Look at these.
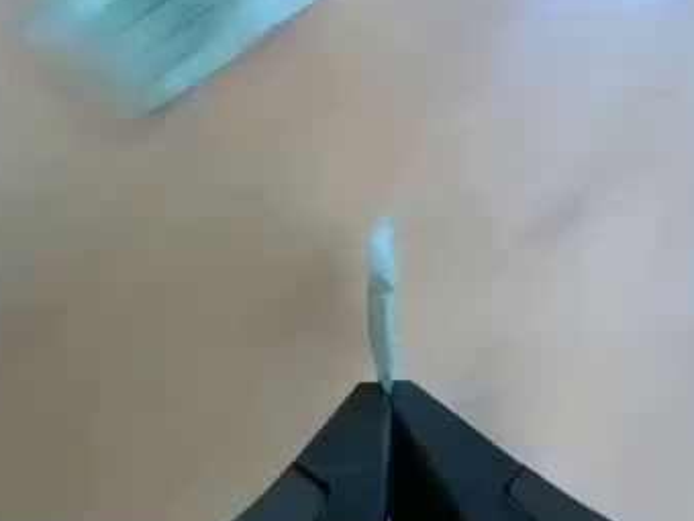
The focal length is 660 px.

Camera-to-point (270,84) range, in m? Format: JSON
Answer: {"value_m": 0.158}
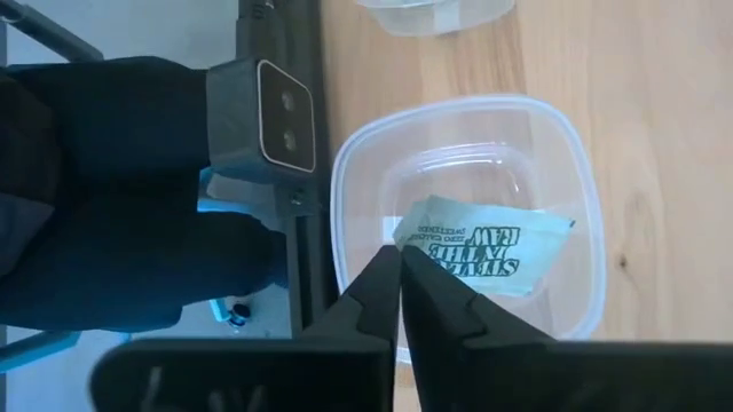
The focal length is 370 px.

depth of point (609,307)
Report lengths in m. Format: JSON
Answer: {"value_m": 0.145}
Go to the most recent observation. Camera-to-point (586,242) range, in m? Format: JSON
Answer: {"value_m": 0.148}
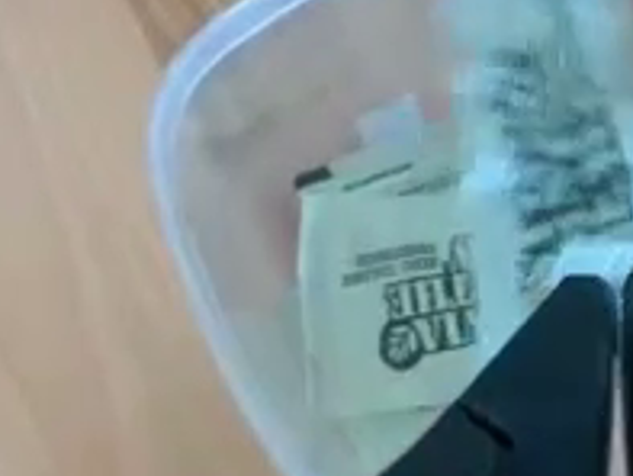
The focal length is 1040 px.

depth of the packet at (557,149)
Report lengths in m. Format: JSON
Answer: {"value_m": 0.177}
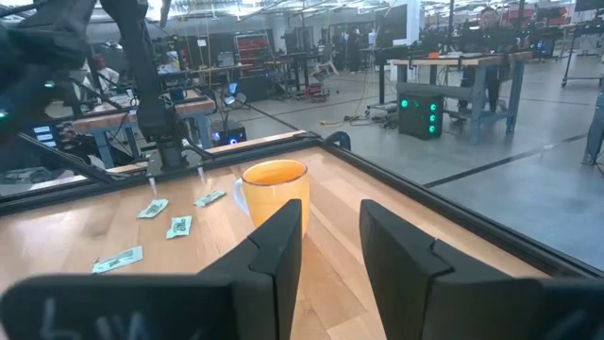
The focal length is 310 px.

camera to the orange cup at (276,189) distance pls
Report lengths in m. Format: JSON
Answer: {"value_m": 0.371}
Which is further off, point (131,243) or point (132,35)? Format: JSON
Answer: {"value": "point (132,35)"}
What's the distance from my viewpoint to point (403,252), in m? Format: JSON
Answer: {"value_m": 0.068}
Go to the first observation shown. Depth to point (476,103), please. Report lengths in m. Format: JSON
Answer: {"value_m": 0.195}
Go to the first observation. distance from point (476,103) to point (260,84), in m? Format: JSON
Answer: {"value_m": 0.069}
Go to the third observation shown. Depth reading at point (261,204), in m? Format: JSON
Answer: {"value_m": 0.193}
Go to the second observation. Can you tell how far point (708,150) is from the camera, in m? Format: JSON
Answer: {"value_m": 0.140}
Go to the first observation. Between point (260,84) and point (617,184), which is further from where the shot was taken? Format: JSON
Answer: {"value": "point (617,184)"}
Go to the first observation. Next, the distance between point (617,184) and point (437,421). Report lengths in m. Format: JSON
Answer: {"value_m": 0.165}
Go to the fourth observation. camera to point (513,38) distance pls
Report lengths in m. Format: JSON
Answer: {"value_m": 3.162}
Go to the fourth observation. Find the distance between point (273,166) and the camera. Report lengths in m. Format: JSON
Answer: {"value_m": 0.436}
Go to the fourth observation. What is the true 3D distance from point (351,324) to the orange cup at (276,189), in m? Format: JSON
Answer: {"value_m": 0.167}
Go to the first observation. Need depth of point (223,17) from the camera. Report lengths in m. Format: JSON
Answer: {"value_m": 0.151}
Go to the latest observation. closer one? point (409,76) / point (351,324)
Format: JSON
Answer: {"value": "point (351,324)"}
